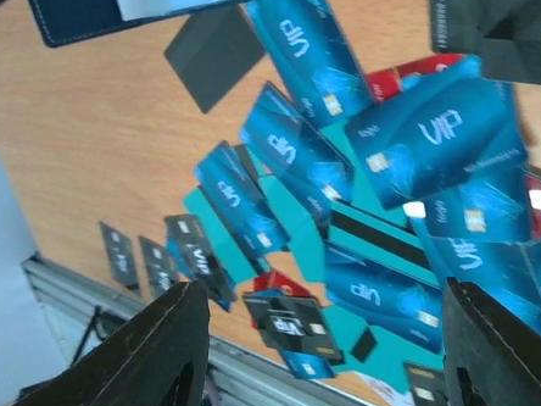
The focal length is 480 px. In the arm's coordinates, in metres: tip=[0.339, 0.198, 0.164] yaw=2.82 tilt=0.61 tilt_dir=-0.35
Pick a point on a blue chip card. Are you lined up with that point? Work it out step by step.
Blue chip card: at (294, 18)
Going straight down, the gripper lands at: (526, 93)
Gap right in the picture ≈ -0.125 m
Gap up in the picture ≈ 0.018 m
Picture right, in the arm's axes = (cos(yaw), sin(yaw)) = (cos(2.82), sin(2.82)) = (-0.949, 0.316)
Picture up, in the arm's axes = (-sin(yaw), cos(yaw)) = (-0.316, -0.949)
Move = gap right × picture right + gap up × picture up = -0.125 × (-0.949, 0.316) + 0.018 × (-0.316, -0.949) = (0.113, -0.057) m
New position = tip + move = (0.339, 0.198) + (0.113, -0.057) = (0.452, 0.141) m
Distance to move = √(0.113² + (-0.057)²) = 0.127 m
Lined up (within 0.02 m)? 0.127 ≥ 0.02, so no
